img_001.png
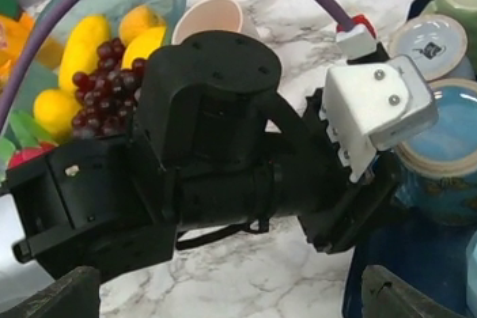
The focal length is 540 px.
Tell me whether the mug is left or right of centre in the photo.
Right.
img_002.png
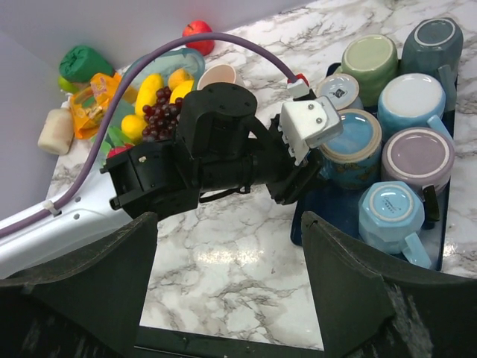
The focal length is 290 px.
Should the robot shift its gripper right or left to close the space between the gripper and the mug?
Right.
